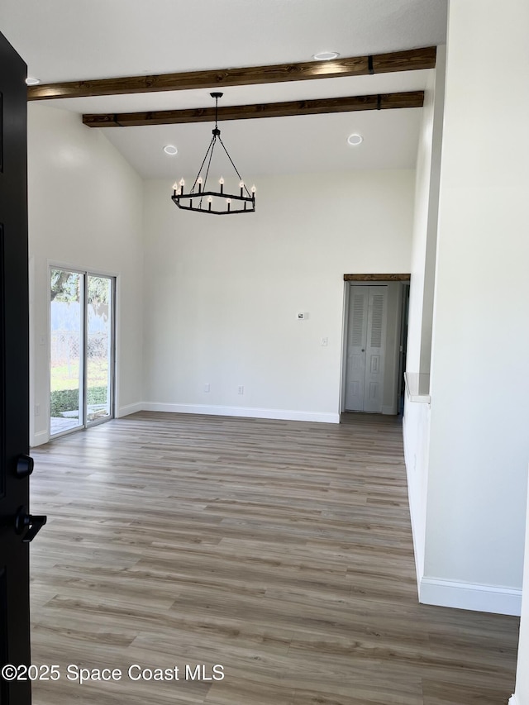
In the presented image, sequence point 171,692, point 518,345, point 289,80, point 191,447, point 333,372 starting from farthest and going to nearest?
point 333,372 → point 191,447 → point 289,80 → point 518,345 → point 171,692

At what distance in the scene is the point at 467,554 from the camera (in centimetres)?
268

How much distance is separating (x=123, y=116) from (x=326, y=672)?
21.6 ft

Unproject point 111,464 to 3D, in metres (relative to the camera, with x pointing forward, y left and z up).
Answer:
(5.30, 1.60, -1.16)

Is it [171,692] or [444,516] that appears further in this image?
[444,516]

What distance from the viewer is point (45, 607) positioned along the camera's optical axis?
2615 mm

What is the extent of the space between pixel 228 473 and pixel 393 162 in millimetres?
4962

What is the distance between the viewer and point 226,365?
8.16 meters

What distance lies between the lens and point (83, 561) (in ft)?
10.3

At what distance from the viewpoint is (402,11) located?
3.56m

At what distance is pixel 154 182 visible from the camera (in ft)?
27.2

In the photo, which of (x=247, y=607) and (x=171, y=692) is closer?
(x=171, y=692)

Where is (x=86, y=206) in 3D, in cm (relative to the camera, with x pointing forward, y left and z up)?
(677, 237, 195)

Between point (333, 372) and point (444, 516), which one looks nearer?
point (444, 516)

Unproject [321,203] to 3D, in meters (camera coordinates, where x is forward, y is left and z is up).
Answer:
(7.68, -0.87, 2.25)

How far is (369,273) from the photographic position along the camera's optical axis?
24.9 ft

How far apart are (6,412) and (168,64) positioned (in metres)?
4.15

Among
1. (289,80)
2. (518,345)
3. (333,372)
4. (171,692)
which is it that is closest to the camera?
(171,692)

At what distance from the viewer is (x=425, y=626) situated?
2.53 m

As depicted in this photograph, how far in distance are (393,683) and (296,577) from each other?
3.12 ft

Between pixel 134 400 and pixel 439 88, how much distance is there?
20.8 feet

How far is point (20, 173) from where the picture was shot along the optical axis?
4.52 feet

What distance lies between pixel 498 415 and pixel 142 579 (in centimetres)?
216
